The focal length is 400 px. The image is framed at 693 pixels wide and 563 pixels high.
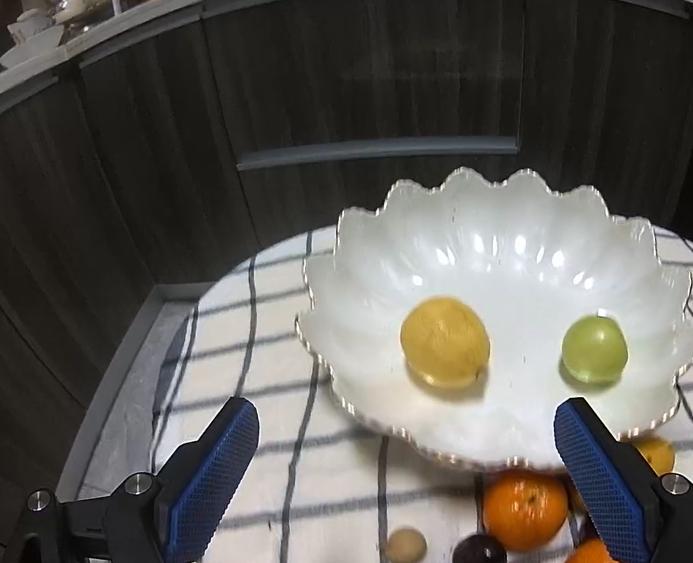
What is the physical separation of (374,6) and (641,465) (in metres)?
0.745

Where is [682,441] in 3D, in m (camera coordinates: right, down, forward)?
(0.231, 0.114, 0.192)

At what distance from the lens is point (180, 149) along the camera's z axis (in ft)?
2.704

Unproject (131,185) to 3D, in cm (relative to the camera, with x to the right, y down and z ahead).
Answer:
(-55.5, -24.2, 90.3)

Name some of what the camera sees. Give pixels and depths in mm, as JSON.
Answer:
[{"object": "green apple", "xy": [594, 349], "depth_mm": 220}, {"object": "lemon", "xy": [444, 341], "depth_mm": 239}, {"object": "dark plum", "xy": [478, 558], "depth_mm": 164}, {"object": "tan longan", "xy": [405, 548], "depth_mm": 180}, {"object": "white scalloped bowl", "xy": [496, 247], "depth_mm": 361}]

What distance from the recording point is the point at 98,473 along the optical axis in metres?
0.764

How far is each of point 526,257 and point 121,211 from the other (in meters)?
1.012

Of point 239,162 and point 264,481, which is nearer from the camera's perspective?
point 264,481

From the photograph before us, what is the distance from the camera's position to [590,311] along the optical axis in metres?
0.290

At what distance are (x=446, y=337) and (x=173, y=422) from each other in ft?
0.722

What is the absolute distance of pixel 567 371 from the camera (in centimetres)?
25.5

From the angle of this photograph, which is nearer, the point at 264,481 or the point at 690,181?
the point at 264,481

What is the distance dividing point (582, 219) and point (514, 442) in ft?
0.711

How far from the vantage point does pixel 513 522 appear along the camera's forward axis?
0.168 metres

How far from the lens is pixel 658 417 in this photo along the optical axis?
0.513 ft

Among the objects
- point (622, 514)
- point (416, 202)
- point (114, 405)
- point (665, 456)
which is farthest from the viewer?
point (114, 405)

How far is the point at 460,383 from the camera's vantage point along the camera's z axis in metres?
0.243

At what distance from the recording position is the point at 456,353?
0.236 m
